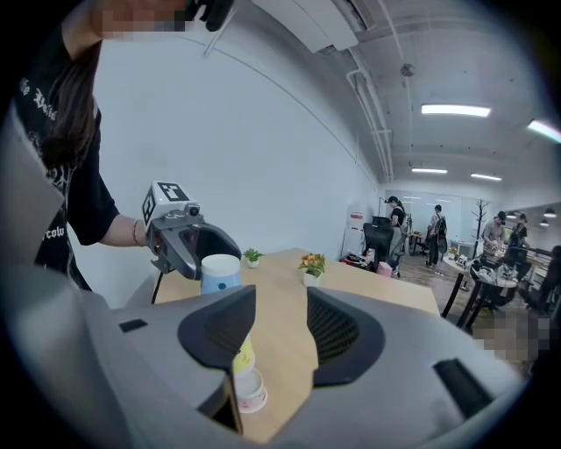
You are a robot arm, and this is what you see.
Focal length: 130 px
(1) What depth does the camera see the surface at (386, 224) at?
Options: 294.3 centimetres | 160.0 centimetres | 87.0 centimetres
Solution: 160.0 centimetres
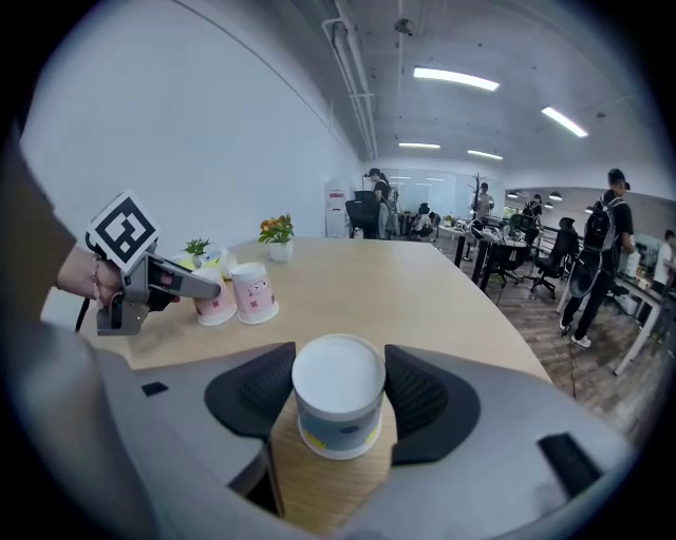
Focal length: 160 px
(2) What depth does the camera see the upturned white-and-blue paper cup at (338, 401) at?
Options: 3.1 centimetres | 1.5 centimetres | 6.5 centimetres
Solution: 6.5 centimetres
